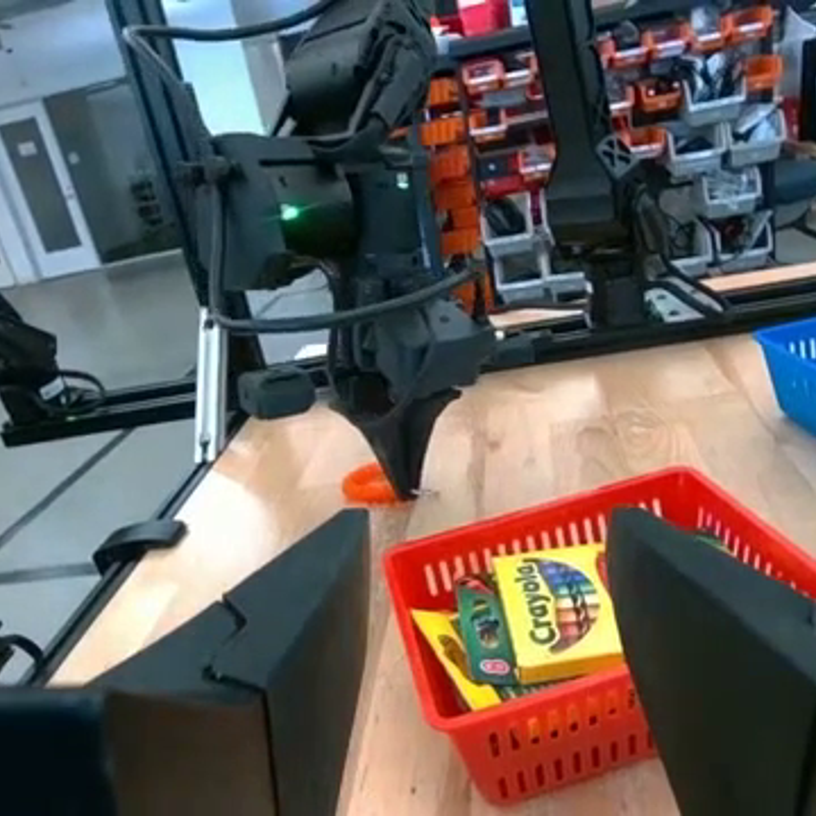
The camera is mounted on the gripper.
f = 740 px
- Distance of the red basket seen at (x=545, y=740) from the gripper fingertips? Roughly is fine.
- 17 cm
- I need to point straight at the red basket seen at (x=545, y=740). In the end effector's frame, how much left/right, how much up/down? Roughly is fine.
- right by 3 cm, down by 14 cm
